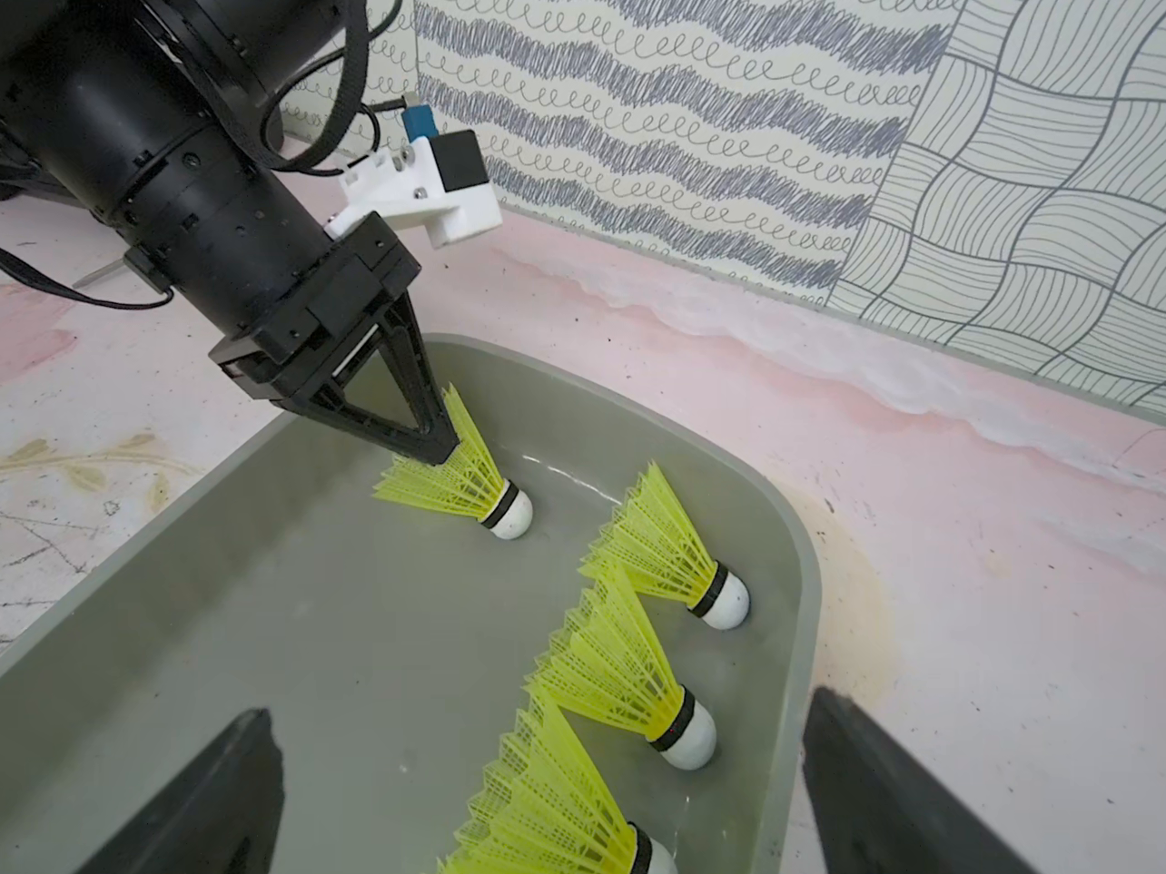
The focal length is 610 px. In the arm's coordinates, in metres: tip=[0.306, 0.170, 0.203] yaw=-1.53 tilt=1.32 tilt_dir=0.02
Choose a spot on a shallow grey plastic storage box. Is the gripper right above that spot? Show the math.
Shallow grey plastic storage box: pixel (301, 599)
Spot straight below the gripper: below the image
Offset right in the image: about -0.103 m
Offset up in the image: about 0.123 m
Image right, in the arm's axes = (cos(yaw), sin(yaw)) = (cos(-1.53), sin(-1.53)) = (0.041, -0.999)
Image up, in the arm's axes = (-sin(yaw), cos(yaw)) = (0.999, 0.041)
Move = offset right * image right + offset up * image up = -0.103 * (0.041, -0.999) + 0.123 * (0.999, 0.041) = (0.119, 0.108) m
Target = tip + move = (0.306, 0.170) + (0.119, 0.108) = (0.425, 0.278) m
Length of the move = sqrt(0.119^2 + 0.108^2) = 0.161 m
Lined up (within 0.02 m)? 0.161 >= 0.02, so no
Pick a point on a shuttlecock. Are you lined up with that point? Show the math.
Shuttlecock: pixel (465, 486)
Spot straight below the gripper: below the image
Offset right in the image: about -0.028 m
Offset up in the image: about 0.170 m
Image right, in the arm's axes = (cos(yaw), sin(yaw)) = (cos(-1.53), sin(-1.53)) = (0.041, -0.999)
Image up, in the arm's axes = (-sin(yaw), cos(yaw)) = (0.999, 0.041)
Move = offset right * image right + offset up * image up = -0.028 * (0.041, -0.999) + 0.170 * (0.999, 0.041) = (0.169, 0.035) m
Target = tip + move = (0.306, 0.170) + (0.169, 0.035) = (0.475, 0.205) m
Length of the move = sqrt(0.169^2 + 0.035^2) = 0.173 m
Lined up (within 0.02 m)? 0.173 >= 0.02, so no
